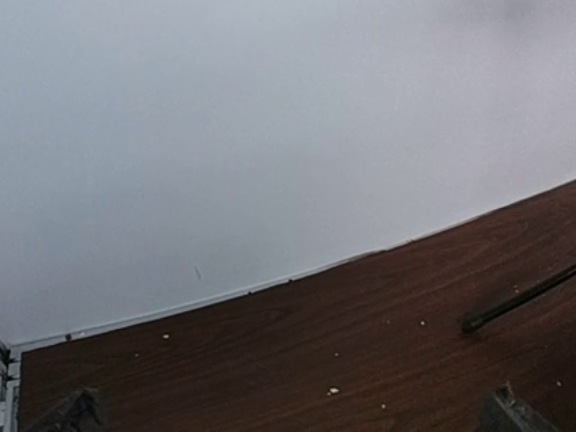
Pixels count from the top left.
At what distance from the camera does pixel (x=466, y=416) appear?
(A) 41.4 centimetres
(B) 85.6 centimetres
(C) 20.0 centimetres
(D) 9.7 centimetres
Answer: (A) 41.4 centimetres
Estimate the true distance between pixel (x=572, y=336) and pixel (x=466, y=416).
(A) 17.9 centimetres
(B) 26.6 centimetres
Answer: (A) 17.9 centimetres
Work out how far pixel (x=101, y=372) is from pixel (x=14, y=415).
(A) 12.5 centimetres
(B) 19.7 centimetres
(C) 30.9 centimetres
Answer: (A) 12.5 centimetres
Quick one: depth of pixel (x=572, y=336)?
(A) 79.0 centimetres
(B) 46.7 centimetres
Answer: (B) 46.7 centimetres
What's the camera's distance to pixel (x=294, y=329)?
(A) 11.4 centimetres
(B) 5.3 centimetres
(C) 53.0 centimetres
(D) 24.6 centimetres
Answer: (C) 53.0 centimetres
